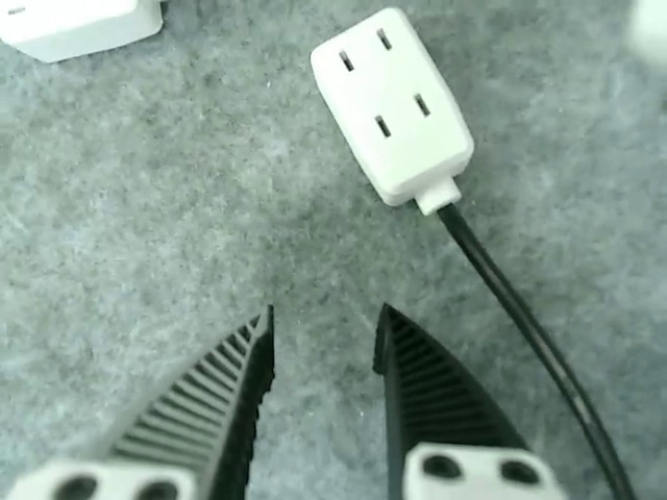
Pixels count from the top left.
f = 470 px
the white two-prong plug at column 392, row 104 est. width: 1.2in
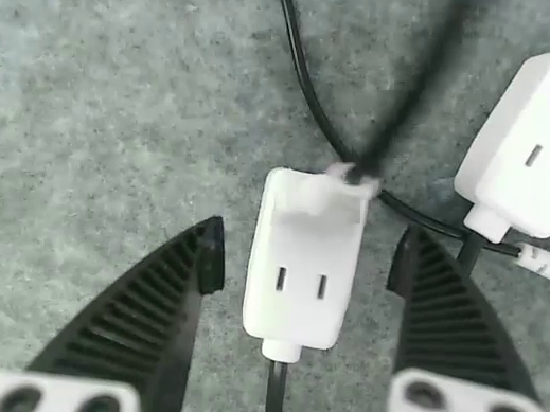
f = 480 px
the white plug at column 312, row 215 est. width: 1.2in
